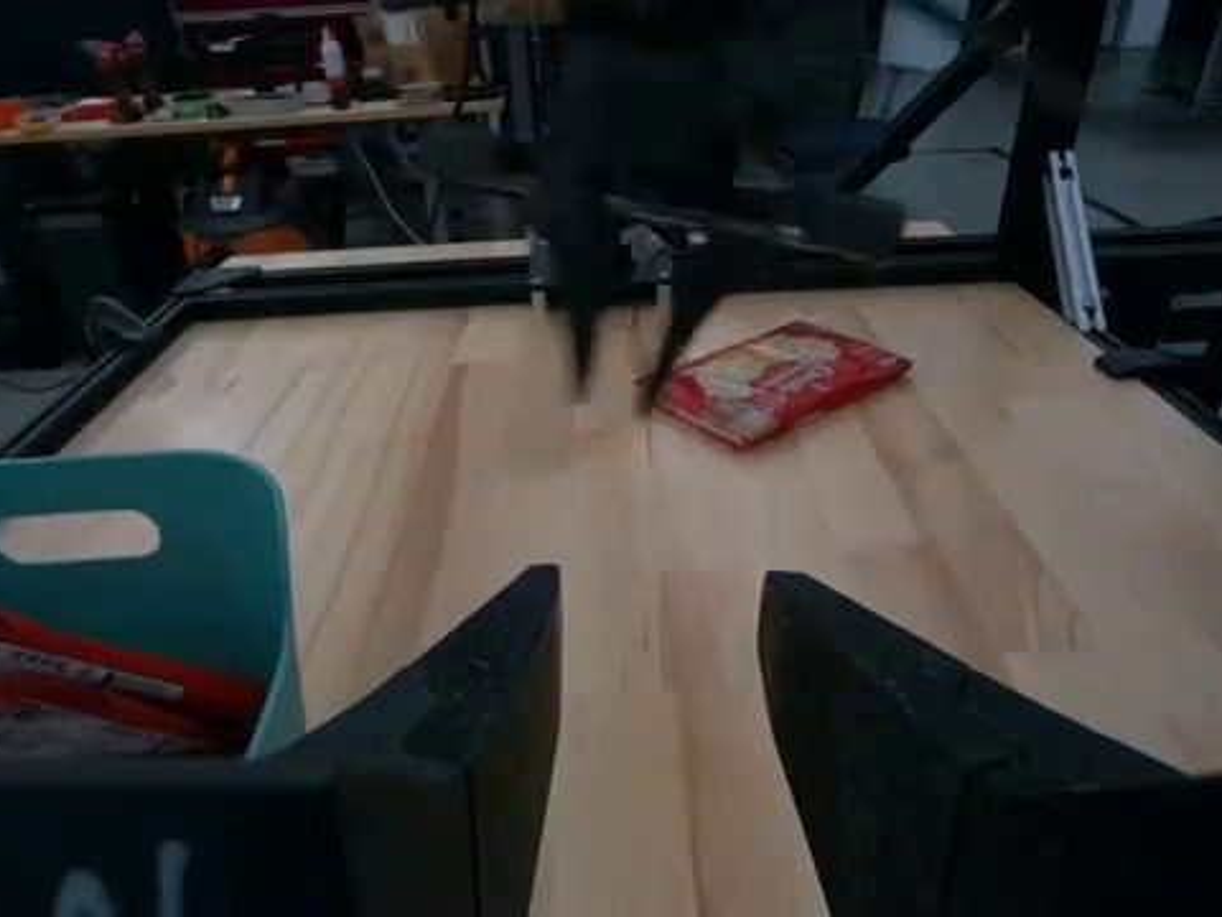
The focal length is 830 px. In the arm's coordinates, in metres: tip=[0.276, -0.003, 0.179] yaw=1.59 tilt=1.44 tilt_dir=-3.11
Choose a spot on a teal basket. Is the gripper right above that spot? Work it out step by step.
Teal basket: at (187, 602)
Where the gripper would land: below the picture
Offset right in the picture ≈ -0.180 m
Offset up in the picture ≈ 0.173 m
Picture right, in the arm's axes = (cos(yaw), sin(yaw)) = (cos(1.59), sin(1.59)) = (-0.019, 1.000)
Picture up, in the arm's axes = (-sin(yaw), cos(yaw)) = (-1.000, -0.019)
Move = offset right · picture right + offset up · picture up = -0.180 · (-0.019, 1.000) + 0.173 · (-1.000, -0.019) = (-0.170, -0.183) m
New position = tip + move = (0.276, -0.003) + (-0.170, -0.183) = (0.106, -0.186) m
Distance to move = √((-0.170)² + (-0.183)²) = 0.250 m
Lined up (within 0.02 m)? 0.250 ≥ 0.02, so no
